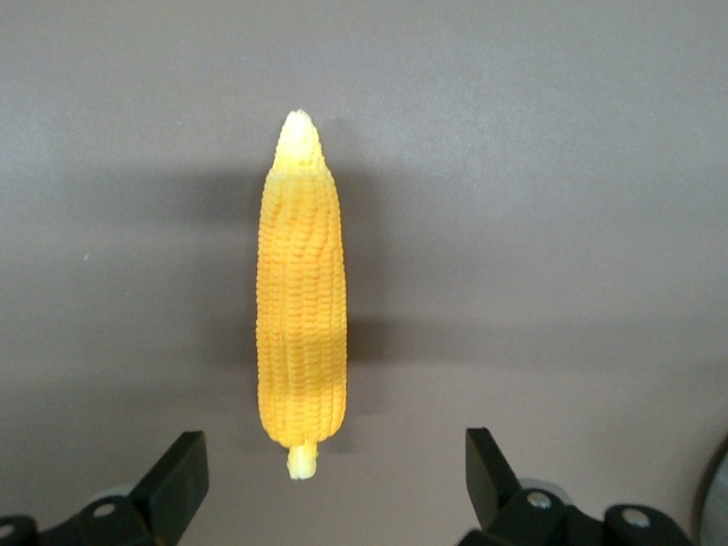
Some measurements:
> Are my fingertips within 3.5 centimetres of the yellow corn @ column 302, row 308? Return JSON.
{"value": false}
